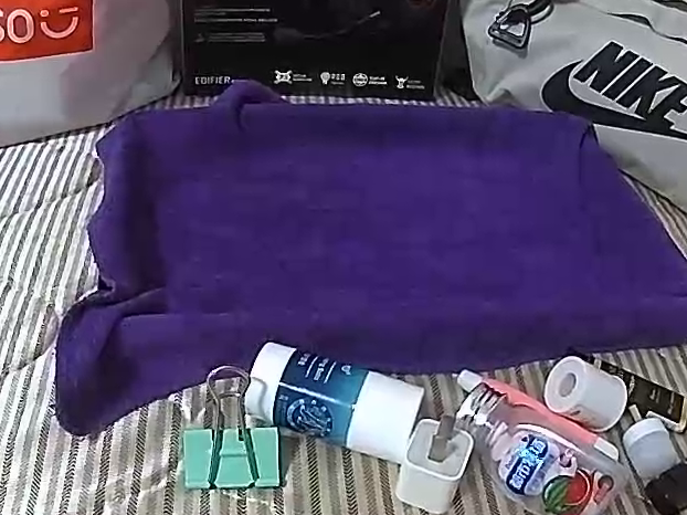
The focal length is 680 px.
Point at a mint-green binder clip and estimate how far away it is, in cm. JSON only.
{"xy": [233, 455], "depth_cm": 29.4}
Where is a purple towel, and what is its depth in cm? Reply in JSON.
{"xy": [380, 237], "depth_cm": 41.1}
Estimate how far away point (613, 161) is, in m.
0.436
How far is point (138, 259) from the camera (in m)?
0.358
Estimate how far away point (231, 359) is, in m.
0.325
